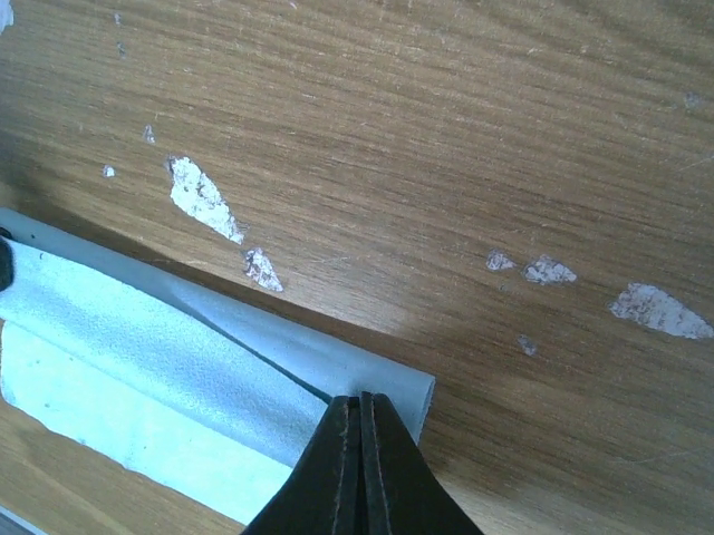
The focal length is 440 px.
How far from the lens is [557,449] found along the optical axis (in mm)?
97

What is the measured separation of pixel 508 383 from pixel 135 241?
10.8cm

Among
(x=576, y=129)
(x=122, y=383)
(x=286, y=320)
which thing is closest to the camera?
(x=576, y=129)

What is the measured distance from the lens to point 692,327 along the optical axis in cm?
8.6

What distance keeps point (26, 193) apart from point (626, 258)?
0.17 meters

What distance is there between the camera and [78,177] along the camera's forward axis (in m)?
0.13

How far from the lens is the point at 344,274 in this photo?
0.352ft

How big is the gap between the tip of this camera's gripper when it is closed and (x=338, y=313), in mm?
26

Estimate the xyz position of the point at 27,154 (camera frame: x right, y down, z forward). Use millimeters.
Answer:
(-103, -36, 134)

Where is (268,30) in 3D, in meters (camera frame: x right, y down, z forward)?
(-0.022, -0.058, 0.105)

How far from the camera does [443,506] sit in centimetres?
5.4

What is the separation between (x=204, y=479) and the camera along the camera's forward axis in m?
0.13

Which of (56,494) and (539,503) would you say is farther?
(56,494)

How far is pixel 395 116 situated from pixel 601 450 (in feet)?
0.28

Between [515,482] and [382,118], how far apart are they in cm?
9.0

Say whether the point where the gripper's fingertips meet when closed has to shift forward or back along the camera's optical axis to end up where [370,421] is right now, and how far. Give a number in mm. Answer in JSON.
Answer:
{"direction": "back", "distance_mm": 17}

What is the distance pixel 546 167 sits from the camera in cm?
9.0

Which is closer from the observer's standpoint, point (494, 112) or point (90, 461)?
point (494, 112)

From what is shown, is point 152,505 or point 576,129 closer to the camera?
point 576,129

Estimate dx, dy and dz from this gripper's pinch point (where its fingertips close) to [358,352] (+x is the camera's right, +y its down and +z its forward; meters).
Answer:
(-0.001, -0.013, 0.009)

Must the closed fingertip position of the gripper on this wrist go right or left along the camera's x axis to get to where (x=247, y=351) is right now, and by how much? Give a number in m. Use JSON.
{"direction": "left", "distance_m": 0.028}

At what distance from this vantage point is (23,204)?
0.14 m

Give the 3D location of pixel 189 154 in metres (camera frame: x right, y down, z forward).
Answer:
(-0.045, -0.031, 0.116)

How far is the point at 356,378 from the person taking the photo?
9.9cm

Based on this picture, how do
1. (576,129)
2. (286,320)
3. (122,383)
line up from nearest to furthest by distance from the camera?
(576,129) → (286,320) → (122,383)

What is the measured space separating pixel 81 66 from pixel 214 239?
0.06 metres

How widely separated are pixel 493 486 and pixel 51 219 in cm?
14.8
